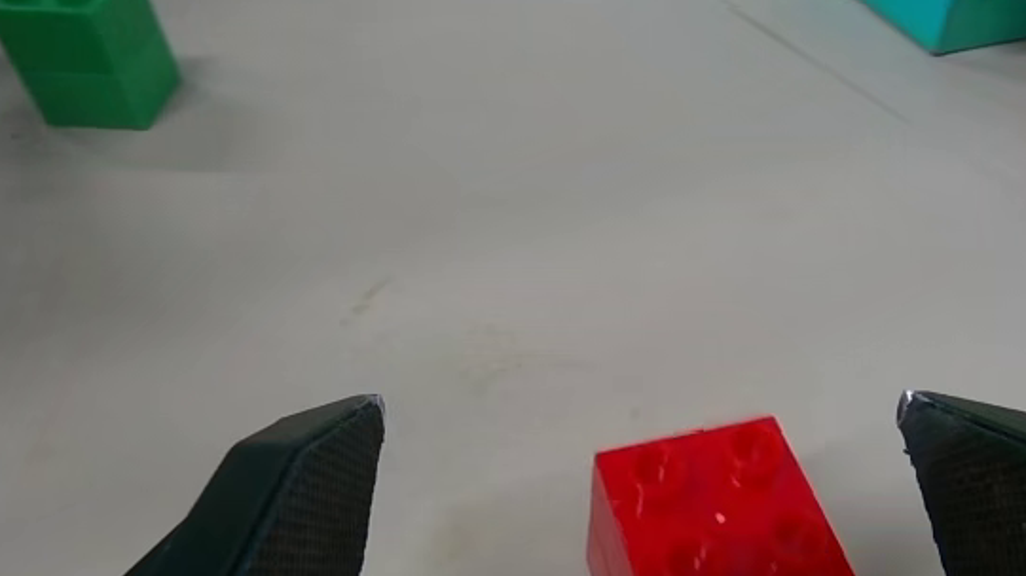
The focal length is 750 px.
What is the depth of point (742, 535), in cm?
10.4
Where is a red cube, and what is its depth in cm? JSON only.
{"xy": [715, 558], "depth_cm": 10.2}
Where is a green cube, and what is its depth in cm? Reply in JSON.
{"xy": [74, 23], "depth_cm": 19.3}
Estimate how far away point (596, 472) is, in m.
0.112
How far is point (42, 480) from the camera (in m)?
0.144
